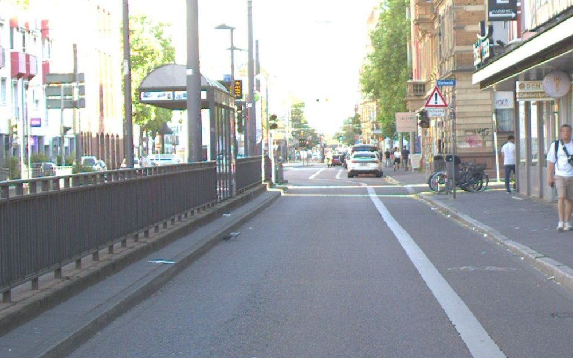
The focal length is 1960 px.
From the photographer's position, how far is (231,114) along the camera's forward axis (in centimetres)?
4247

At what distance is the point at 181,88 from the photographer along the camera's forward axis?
42.4 m

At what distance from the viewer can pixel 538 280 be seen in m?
21.6

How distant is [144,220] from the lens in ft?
80.2

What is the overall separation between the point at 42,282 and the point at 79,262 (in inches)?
66.4

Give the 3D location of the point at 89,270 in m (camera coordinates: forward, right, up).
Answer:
(18.79, -1.88, -0.86)

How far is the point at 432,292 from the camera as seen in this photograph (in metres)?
19.7

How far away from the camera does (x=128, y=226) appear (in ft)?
75.0

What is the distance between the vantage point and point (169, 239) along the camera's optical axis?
26039 mm

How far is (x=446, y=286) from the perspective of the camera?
20.8 m

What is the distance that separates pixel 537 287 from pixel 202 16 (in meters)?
20.3

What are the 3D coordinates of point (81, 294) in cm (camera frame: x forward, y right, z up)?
(1757, -183, -102)

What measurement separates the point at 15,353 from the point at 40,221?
3.79 m

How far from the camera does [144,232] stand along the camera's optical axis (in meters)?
25.0

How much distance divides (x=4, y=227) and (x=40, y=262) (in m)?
1.59

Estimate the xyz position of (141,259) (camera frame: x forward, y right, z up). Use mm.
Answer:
(22838, -1675, -927)
